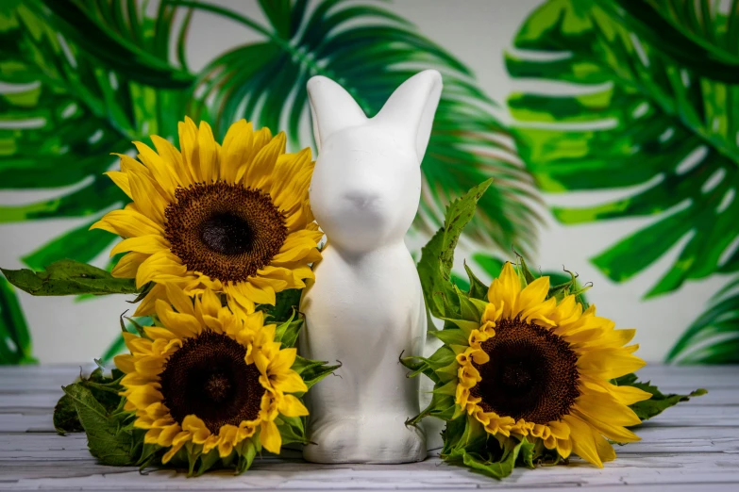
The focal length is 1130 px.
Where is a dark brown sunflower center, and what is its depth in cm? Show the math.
Location: (224, 229)
Opposite edges: (166, 218), (284, 240)
Size in pixels = √((284 − 166)² + (240 − 218)²) = 120 px
Physical size ≈ 7.0 cm
Distance from the camera = focal length × physical size ÷ size in pixels = 1130 × 7.0 ÷ 120 = 65.9 cm
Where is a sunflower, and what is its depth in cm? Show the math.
Location: (215, 216)
Opposite edges: (94, 223), (311, 218)
Size in pixels = √((311 − 94)² + (223 − 218)²) = 217 px
Physical size ≈ 12.6 cm
Distance from the camera = focal length × physical size ÷ size in pixels = 1130 × 12.6 ÷ 217 = 65.6 cm
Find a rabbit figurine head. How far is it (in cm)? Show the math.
Location: (370, 160)
Opposite edges: (349, 251), (408, 79)
Size in pixels = √((408 − 349)² + (251 − 79)²) = 182 px
Physical size ≈ 10.5 cm
Distance from the camera = focal length × physical size ÷ size in pixels = 1130 × 10.5 ÷ 182 = 65.2 cm
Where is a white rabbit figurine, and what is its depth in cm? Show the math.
Location: (368, 273)
Opposite edges: (360, 460), (402, 84)
Size in pixels = √((402 − 360)² + (460 − 84)²) = 378 px
Physical size ≈ 21.9 cm
Distance from the camera = focal length × physical size ÷ size in pixels = 1130 × 21.9 ÷ 378 = 65.5 cm
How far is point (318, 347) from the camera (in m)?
0.66
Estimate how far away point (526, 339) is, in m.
0.63
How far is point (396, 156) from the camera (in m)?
0.65
